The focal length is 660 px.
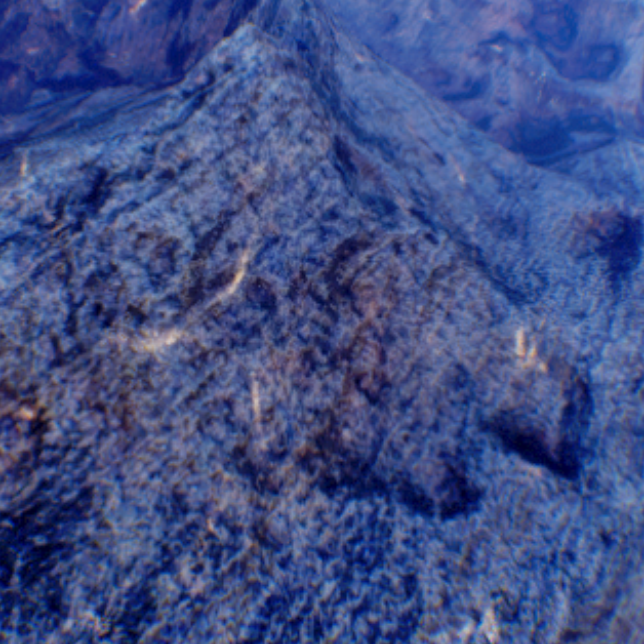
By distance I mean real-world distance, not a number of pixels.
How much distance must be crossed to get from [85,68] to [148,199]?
2.93 m

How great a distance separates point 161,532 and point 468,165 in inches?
153

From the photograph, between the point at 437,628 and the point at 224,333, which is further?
the point at 224,333

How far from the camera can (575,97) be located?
285 inches

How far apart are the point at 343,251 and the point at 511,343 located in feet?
3.83

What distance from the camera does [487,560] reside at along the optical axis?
10.0ft

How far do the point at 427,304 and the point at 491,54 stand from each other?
491cm

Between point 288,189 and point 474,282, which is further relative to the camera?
point 474,282

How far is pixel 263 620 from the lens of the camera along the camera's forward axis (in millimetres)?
2620

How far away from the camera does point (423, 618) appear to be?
2831mm

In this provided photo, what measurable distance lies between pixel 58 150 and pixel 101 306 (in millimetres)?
987

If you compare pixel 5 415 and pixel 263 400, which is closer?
pixel 5 415

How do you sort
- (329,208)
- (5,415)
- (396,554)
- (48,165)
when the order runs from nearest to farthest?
(5,415)
(396,554)
(48,165)
(329,208)

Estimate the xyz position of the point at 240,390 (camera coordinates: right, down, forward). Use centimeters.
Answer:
(-38, 31, 304)

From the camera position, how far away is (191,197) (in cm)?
327

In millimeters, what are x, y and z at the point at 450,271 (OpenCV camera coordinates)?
(730, -304, 3835)

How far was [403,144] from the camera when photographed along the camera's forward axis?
15.2 feet

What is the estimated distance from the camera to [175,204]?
10.6 ft

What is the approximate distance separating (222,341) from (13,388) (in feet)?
3.05

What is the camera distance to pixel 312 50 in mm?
4466

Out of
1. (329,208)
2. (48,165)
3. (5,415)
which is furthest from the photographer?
(329,208)

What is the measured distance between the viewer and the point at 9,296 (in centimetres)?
287

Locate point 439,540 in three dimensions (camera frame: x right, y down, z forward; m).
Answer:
(0.52, 0.97, 3.04)
